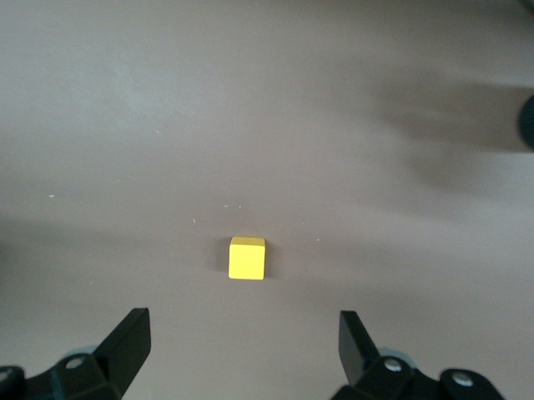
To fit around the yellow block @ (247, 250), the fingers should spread 4.8 cm.
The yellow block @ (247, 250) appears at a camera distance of 45.2 cm.
